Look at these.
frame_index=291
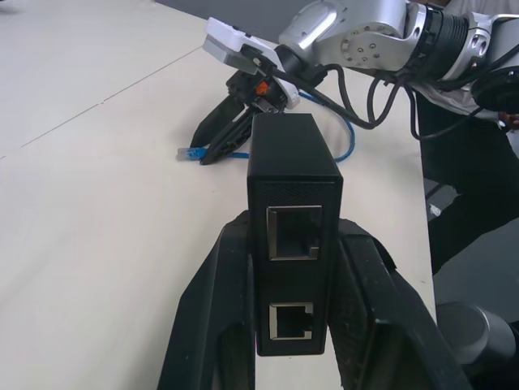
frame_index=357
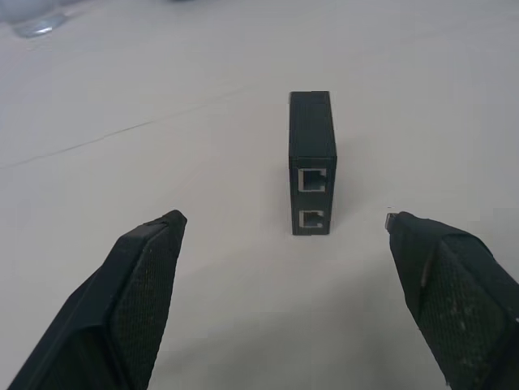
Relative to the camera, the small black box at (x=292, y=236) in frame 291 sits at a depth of 7.2 centimeters.
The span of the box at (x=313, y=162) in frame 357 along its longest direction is 6.8 centimeters.
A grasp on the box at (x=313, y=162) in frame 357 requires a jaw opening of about 1.9 centimeters.
